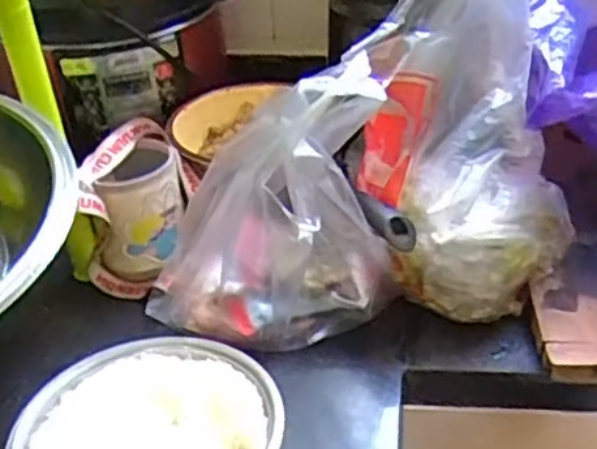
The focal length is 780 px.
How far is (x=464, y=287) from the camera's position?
704 mm

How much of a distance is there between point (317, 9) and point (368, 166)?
0.477 metres

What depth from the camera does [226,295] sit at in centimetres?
70.5

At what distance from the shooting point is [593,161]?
799 millimetres

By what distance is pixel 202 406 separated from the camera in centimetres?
58.8

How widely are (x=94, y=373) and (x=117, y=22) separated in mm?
402

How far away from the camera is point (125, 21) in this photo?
2.852 feet

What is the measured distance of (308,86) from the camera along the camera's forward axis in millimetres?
561

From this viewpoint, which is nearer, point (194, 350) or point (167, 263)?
point (194, 350)

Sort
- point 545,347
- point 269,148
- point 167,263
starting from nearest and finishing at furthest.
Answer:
point 269,148
point 545,347
point 167,263

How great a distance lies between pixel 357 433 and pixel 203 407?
0.929 feet

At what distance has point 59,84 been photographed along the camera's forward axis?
34.49 inches

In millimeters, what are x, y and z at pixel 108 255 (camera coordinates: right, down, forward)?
(-194, 33, 824)

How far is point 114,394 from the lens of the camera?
59.8 centimetres

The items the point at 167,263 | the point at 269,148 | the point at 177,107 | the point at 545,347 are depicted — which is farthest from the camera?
the point at 177,107

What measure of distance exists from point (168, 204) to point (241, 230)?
107mm

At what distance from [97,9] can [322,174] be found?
1.179 feet

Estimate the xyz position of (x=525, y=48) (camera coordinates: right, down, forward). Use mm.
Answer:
(210, -162, 712)

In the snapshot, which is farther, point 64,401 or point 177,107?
point 177,107

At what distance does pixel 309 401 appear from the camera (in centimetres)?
81.2

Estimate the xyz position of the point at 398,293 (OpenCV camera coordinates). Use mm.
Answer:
(94, 65, 724)

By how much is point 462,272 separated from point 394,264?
0.062 meters

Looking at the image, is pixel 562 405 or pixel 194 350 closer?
pixel 194 350
